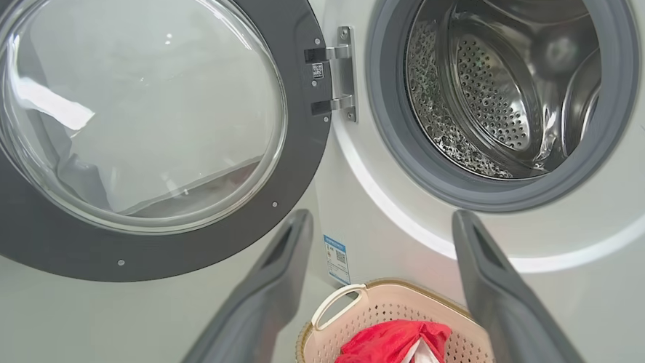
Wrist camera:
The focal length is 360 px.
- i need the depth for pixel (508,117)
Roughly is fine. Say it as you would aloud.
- eight hundred six millimetres
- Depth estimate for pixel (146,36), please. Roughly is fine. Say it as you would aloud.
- three hundred ninety-seven millimetres
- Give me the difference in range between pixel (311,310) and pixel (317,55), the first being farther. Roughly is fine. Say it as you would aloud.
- two hundred twenty-four millimetres
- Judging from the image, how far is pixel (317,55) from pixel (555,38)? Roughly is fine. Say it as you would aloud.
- four hundred ninety millimetres
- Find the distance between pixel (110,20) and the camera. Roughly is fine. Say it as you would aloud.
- three hundred eighty millimetres
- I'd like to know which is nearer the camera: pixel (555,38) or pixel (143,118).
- pixel (143,118)
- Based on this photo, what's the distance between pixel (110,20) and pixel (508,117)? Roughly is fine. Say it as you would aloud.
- seven hundred sixty-six millimetres
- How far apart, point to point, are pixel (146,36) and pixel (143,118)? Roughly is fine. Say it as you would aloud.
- eighty-three millimetres
